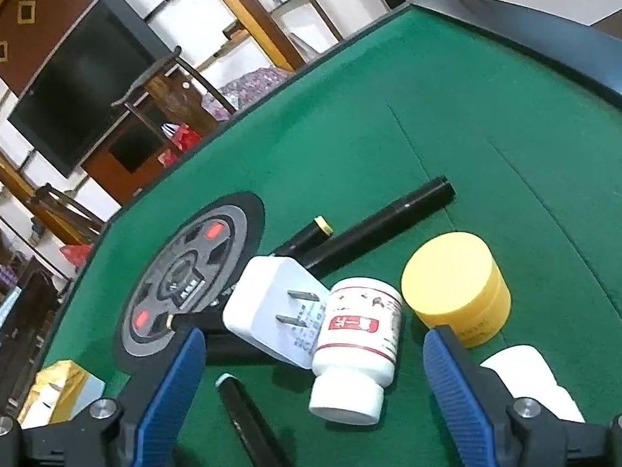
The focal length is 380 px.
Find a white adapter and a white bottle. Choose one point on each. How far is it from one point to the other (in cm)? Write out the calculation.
White adapter: at (277, 303), depth ≈ 16.3 cm
White bottle: at (360, 331), depth ≈ 15.4 cm
Gap across the image ≈ 3.6 cm
Depth gap = 16.3 − 15.4 = 0.9 cm
Distance = √(gap across the image² + depth gap²) = √(3.6² + 0.9²) = 3.7 cm
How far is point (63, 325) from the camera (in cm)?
56.3
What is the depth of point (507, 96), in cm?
24.9
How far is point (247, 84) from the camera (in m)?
1.982
